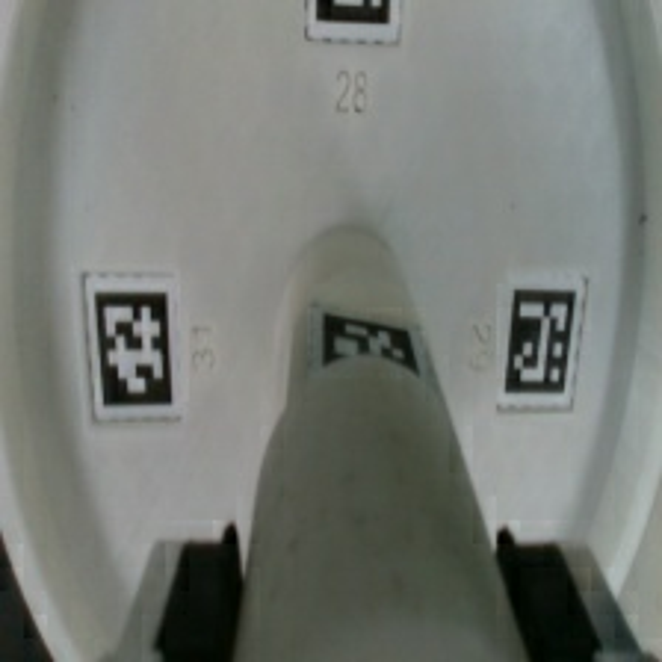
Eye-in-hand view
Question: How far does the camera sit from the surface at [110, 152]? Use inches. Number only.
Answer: 5.0

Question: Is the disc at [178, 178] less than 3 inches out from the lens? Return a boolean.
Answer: False

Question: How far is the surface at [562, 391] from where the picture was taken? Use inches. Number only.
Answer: 6.1

